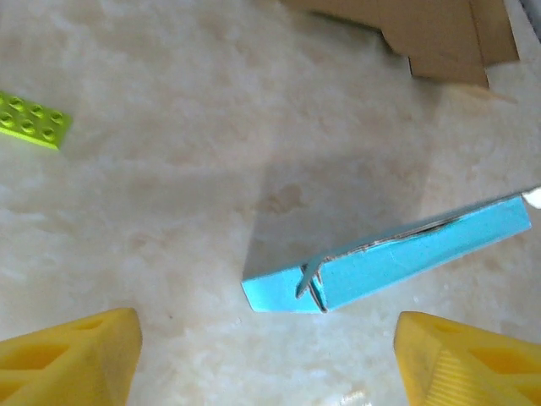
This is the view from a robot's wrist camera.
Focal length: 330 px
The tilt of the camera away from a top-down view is 27°.
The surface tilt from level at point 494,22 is 44°.
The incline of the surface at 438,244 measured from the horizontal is 7°.
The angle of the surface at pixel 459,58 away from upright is 90°.
